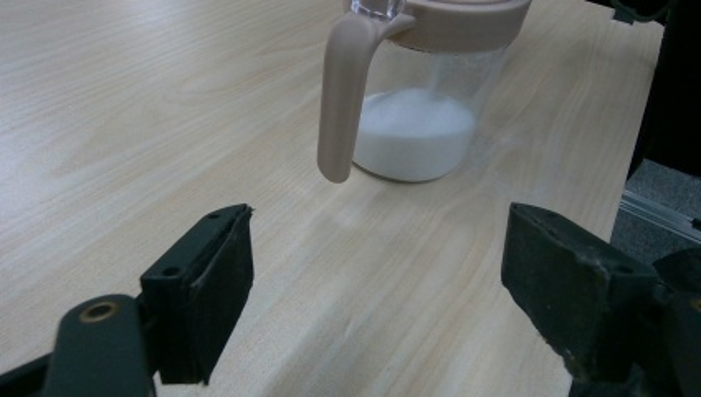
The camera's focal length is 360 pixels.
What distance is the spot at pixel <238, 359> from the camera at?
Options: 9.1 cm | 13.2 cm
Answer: 13.2 cm
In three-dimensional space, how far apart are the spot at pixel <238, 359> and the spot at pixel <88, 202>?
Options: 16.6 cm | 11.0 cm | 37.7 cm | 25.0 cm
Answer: 11.0 cm
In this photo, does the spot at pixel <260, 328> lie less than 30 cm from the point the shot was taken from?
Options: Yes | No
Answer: Yes
